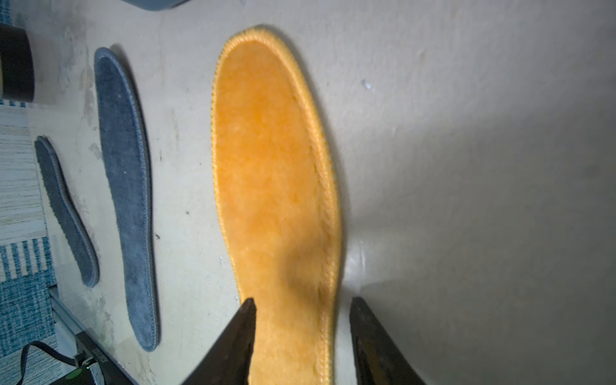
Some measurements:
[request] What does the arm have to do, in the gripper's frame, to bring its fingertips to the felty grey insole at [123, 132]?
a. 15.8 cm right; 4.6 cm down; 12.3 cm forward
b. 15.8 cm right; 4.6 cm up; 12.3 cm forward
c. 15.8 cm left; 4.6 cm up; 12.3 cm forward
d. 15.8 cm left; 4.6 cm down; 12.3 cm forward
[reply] c. 15.8 cm left; 4.6 cm up; 12.3 cm forward
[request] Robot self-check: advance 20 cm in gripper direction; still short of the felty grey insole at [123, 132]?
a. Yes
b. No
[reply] b. No
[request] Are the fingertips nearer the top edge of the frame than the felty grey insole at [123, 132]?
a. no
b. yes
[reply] a. no
